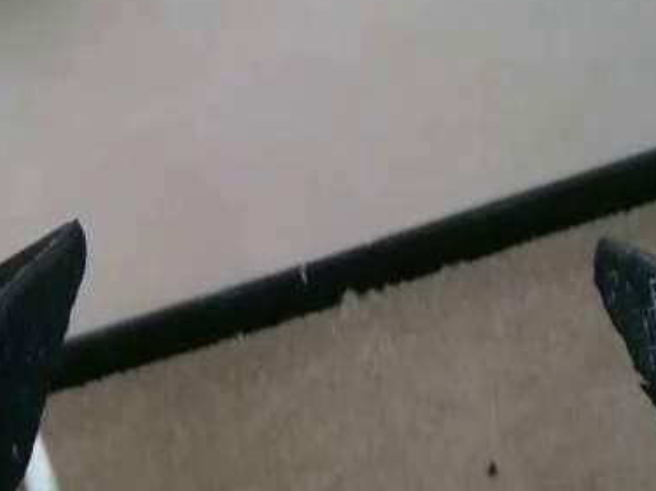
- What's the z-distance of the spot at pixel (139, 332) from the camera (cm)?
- Approx. 63.9cm
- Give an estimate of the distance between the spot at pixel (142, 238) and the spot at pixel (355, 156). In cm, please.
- Approx. 23.4cm
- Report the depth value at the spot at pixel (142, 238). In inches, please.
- Approx. 23.1in
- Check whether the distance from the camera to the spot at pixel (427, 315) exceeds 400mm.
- Yes
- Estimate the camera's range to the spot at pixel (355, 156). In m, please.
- Approx. 0.590m
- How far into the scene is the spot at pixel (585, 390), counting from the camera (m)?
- Approx. 0.559m
